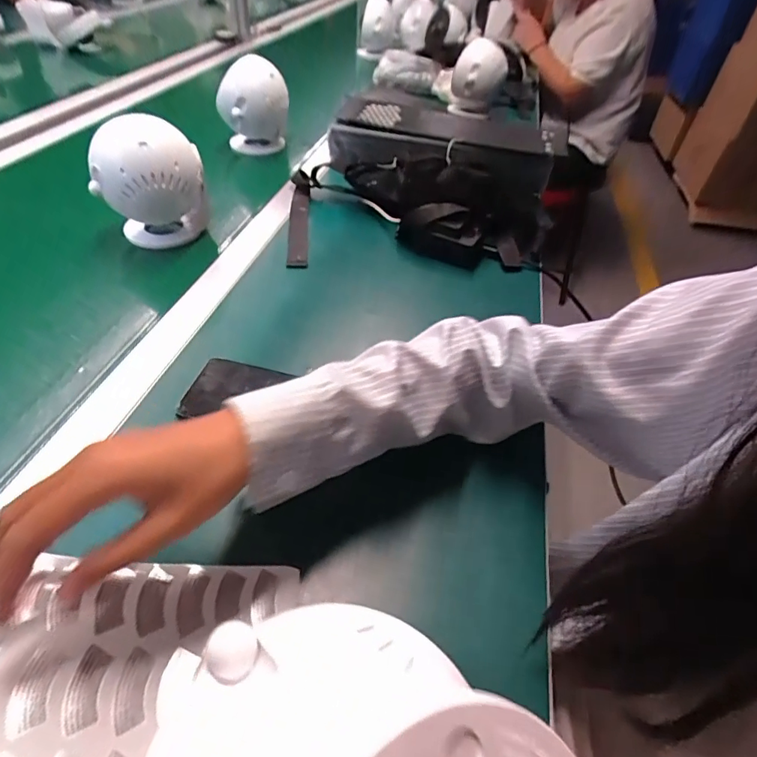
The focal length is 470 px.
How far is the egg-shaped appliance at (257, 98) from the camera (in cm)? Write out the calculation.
Edge pixels: (253, 53), (253, 156)
True size ≈ 16.9 cm
Apparent size = 156 - 53 = 103 px
Distance = focal length × true size / apparent size = 470 × 16.9 / 103 = 77.1 cm
